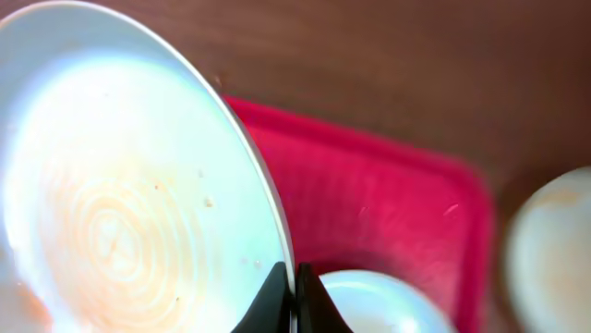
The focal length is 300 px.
Input: distance gripper fingertips→the held plate at pixel (120, 193) (mm)? No need to be exact. Leave out the unit.
Output: 71
